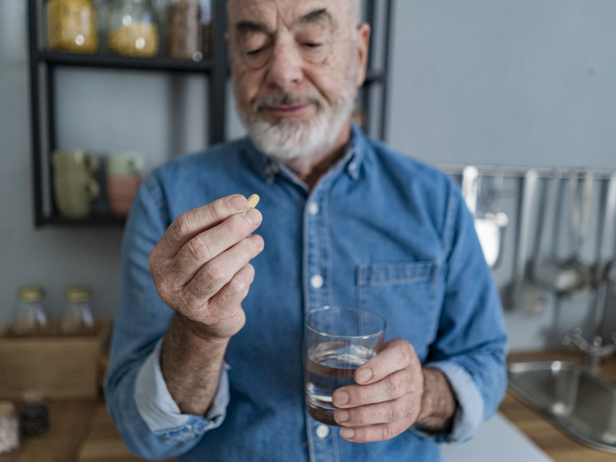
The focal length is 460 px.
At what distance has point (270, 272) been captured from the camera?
74cm

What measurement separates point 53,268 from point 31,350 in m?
0.26

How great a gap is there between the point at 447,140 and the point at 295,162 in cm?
75

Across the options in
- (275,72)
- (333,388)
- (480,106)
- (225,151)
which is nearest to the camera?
(333,388)

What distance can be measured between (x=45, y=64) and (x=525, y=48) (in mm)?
1036

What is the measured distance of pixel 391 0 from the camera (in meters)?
1.18

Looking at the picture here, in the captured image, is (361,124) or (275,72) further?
(361,124)

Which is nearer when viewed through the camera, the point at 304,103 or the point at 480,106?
the point at 304,103

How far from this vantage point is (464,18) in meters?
1.05

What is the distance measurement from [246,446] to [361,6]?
1.20 m

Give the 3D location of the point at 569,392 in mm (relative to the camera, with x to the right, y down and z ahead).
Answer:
(626, 387, 1090)

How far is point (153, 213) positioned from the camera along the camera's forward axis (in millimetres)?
740

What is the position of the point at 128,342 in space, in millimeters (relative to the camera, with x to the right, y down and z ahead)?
(-272, 170, 696)

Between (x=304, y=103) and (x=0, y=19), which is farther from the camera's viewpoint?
(x=304, y=103)

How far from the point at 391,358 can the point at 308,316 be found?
0.09 meters

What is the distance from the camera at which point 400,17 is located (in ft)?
4.22

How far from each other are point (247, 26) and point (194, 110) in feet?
2.01

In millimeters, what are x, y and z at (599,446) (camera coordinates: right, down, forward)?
(351, 260, 549)

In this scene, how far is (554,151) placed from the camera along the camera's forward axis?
0.62m

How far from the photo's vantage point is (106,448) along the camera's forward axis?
0.91 metres

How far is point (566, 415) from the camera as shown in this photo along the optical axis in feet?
3.15

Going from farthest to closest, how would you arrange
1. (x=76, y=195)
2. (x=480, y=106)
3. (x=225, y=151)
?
(x=480, y=106) → (x=76, y=195) → (x=225, y=151)

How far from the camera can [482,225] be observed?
1.35m
